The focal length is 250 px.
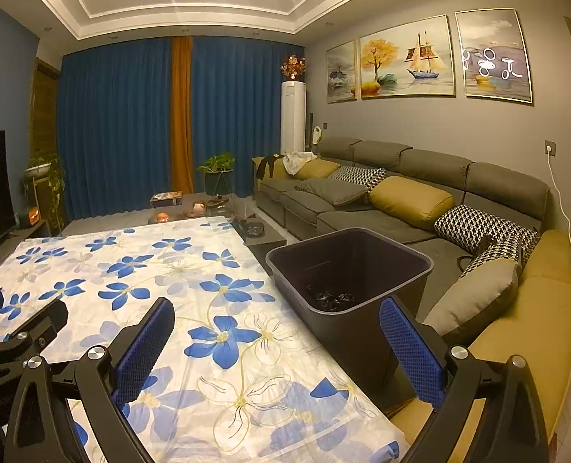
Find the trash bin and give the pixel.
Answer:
(358,303)

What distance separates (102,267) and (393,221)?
5.395 feet

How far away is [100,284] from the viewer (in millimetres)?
397

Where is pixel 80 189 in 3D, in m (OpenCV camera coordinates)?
(-2.757, -0.577, 2.517)

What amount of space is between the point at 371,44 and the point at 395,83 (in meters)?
0.611

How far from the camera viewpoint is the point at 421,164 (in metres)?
1.715

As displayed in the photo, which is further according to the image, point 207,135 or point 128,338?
point 207,135

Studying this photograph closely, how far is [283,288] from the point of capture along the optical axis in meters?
0.390

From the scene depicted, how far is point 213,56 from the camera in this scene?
107.82 inches

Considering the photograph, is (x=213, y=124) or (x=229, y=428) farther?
(x=213, y=124)

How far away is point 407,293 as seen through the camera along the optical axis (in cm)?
32.8

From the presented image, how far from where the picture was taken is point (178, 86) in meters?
2.708

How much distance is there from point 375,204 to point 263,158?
1554 mm

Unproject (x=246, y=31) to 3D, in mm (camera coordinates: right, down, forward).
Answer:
(-499, -2712, 2562)

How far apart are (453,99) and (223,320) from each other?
7.156 ft

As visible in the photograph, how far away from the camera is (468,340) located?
1.374ft

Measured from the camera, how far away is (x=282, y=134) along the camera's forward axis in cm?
341.3

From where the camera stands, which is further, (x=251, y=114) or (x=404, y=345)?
(x=251, y=114)
